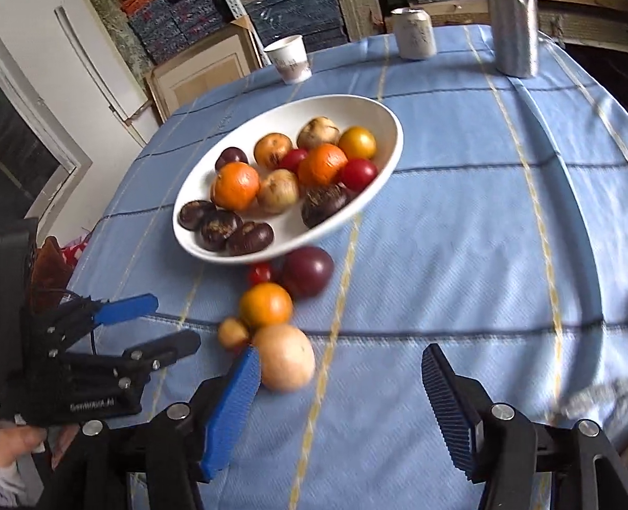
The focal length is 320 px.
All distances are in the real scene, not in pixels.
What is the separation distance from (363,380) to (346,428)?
34 millimetres

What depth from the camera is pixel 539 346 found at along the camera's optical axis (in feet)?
0.507

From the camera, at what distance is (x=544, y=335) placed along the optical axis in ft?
0.514

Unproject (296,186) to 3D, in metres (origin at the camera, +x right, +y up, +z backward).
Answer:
(-0.016, 0.062, -0.281)

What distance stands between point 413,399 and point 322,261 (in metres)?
0.114

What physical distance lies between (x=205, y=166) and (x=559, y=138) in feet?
1.373

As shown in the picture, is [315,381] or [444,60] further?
[444,60]

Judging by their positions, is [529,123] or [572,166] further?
[529,123]

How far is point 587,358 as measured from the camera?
13.1 cm

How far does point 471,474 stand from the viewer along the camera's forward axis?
0.058m

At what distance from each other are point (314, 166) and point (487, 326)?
18.9 cm

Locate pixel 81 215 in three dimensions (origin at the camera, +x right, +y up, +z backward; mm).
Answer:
(-1042, 187, -1114)

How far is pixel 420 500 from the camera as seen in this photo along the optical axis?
133mm

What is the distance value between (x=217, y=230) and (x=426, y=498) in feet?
0.892

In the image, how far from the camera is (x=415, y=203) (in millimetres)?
259

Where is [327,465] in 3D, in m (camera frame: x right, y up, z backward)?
(0.006, -0.132, -0.166)

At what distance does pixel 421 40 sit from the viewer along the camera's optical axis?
1.302 ft

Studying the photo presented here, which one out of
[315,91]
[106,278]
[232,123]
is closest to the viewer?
[106,278]

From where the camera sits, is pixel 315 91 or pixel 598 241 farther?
pixel 315 91

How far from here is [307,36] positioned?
1170mm

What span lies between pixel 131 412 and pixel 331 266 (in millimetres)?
166

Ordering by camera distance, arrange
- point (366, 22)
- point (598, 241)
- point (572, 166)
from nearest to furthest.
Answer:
point (598, 241) < point (572, 166) < point (366, 22)

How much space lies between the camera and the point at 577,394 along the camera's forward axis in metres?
0.116
